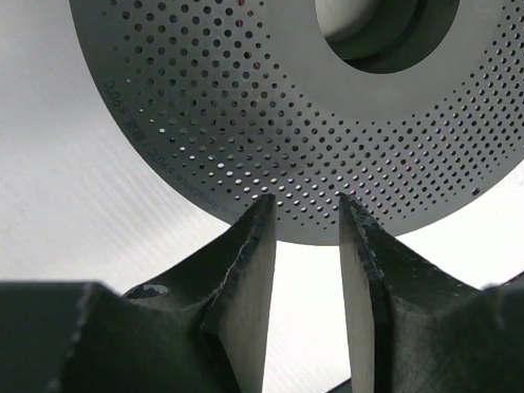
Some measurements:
[request] The dark grey two-flanged spool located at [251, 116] - right of the hand or not?
[reply] nope
[request] Would the hand remain short of the dark grey two-flanged spool following a 0.07 meters forward move along its axis?
[reply] nope
